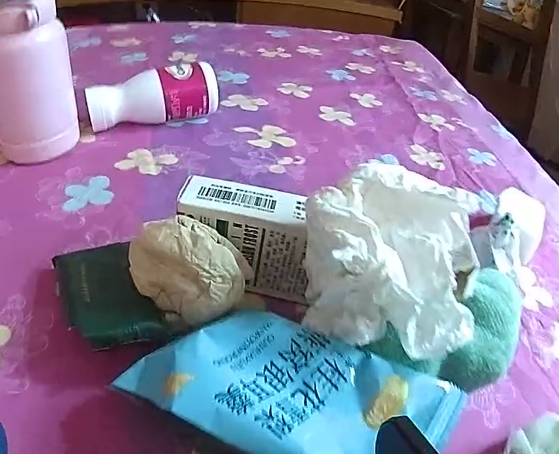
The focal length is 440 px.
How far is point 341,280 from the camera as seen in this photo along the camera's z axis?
166 millimetres

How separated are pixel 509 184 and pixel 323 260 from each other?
31.6 centimetres

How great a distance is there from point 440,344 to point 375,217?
57 millimetres

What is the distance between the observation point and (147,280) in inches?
7.01

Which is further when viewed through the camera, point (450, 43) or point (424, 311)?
point (450, 43)

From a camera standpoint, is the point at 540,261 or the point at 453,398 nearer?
the point at 453,398

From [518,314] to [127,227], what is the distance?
22.7 centimetres

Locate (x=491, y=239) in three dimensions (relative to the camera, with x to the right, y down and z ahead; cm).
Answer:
(13.9, 0.3, 26.1)

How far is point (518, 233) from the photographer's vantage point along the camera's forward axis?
0.261 meters

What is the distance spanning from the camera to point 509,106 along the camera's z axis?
1.356m

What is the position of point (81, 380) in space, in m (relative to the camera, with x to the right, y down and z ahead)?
(-0.089, 0.070, 0.175)

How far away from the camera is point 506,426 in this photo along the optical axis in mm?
193

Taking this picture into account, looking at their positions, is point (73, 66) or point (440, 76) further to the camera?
point (440, 76)

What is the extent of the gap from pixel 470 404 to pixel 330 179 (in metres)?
0.191

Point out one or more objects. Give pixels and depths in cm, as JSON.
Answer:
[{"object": "dark green wallet", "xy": [104, 297], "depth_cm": 18.6}, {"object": "blue snack bag", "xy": [280, 396], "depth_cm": 14.6}, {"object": "pink flask", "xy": [25, 64], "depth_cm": 25.0}, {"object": "barcoded carton", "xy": [252, 233], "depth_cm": 20.7}, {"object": "crumpled white tissue", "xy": [388, 254], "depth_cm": 16.7}, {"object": "beige paper ball", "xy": [185, 273], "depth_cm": 17.3}]

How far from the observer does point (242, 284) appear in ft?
0.595

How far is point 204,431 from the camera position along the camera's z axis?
126 mm

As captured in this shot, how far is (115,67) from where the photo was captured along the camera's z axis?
470mm
